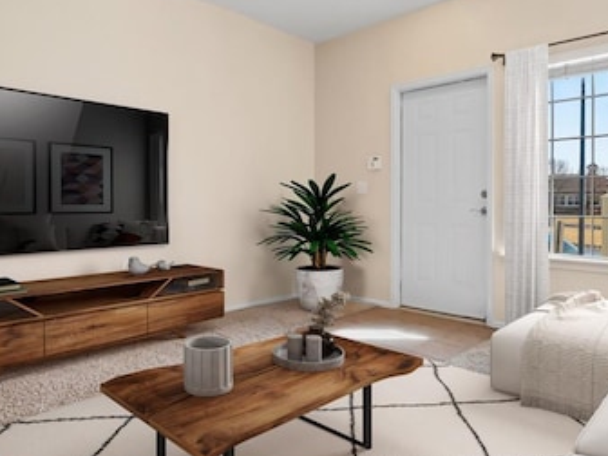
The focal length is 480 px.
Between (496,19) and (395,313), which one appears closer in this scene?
(496,19)

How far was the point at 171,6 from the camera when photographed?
4.07m

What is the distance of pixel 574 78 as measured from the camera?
3.48 m

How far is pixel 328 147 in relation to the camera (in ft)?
16.9

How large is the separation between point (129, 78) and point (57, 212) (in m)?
1.15

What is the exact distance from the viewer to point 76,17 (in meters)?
3.59

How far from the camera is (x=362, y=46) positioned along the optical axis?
15.5ft

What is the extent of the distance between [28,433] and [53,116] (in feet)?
6.83

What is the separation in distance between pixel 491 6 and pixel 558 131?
1158mm

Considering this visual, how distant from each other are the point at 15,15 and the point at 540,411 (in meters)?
3.94

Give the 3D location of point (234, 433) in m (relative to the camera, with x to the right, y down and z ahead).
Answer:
(-0.18, 0.56, 1.39)

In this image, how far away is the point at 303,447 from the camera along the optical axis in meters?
2.08

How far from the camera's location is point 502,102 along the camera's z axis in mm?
3712

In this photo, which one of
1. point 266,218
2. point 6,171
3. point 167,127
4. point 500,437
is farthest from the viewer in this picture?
point 266,218

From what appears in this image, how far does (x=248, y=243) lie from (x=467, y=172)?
2.14 m

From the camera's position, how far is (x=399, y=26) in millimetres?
4412

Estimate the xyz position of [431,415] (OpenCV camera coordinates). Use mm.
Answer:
(630, 896, 2325)

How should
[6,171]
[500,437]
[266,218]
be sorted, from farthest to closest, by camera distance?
[266,218]
[6,171]
[500,437]

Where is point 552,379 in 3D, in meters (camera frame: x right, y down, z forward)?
(1.22, 0.73, 2.26)

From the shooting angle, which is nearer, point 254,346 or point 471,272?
point 254,346

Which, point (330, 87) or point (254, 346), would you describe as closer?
point (254, 346)

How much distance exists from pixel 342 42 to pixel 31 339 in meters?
3.76

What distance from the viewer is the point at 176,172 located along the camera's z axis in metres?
4.20
